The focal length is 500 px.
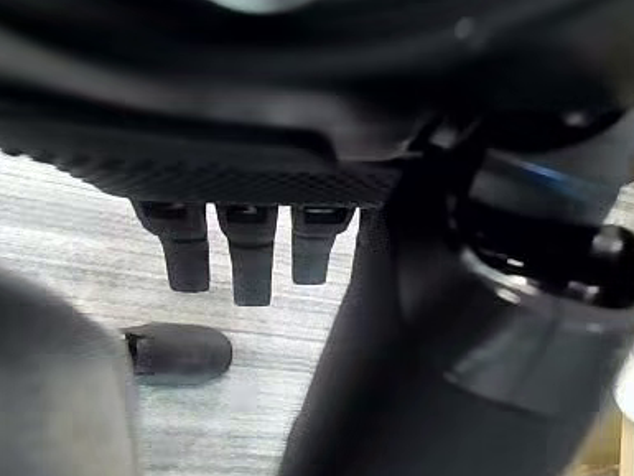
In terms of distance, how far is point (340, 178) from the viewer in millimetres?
71

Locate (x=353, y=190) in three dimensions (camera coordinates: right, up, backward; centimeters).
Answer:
(0.5, 0.7, -7.5)

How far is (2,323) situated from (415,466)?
0.197ft

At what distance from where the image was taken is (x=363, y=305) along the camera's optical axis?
2.44 inches

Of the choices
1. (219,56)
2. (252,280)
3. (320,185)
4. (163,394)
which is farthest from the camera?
(163,394)

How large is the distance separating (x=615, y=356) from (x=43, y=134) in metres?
0.071

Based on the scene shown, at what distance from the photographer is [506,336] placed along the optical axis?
51mm

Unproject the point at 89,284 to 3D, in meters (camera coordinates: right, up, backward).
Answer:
(-0.247, -0.051, -0.539)

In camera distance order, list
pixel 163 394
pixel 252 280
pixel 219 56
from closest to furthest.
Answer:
pixel 219 56 → pixel 252 280 → pixel 163 394

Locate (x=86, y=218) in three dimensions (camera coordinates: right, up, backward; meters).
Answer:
(-0.250, 0.020, -0.547)

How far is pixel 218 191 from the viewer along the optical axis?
8.0cm

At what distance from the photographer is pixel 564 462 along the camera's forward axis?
5.8cm

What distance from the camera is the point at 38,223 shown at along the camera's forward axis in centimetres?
53.7

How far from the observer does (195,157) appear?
66 mm

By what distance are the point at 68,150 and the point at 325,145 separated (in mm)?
33

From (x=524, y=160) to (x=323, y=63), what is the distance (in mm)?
25

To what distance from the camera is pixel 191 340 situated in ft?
1.751

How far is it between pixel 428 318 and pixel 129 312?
1.777 ft

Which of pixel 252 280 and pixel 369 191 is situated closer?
pixel 369 191

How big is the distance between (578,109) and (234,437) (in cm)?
56.4

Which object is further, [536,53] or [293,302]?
[293,302]

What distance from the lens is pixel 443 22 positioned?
0.164 feet

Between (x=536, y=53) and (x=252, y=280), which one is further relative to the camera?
(x=252, y=280)
